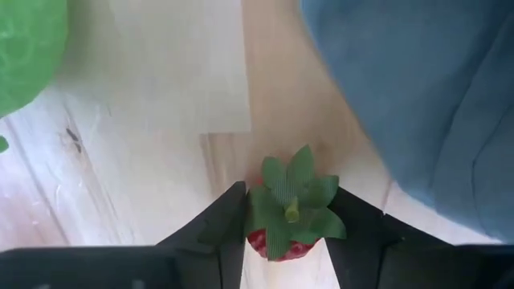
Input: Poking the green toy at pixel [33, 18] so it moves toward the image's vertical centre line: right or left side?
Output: left
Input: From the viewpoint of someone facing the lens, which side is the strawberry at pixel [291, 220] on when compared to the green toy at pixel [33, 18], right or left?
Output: left
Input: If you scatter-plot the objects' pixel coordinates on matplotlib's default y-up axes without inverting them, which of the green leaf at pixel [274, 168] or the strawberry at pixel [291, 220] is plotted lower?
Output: the green leaf
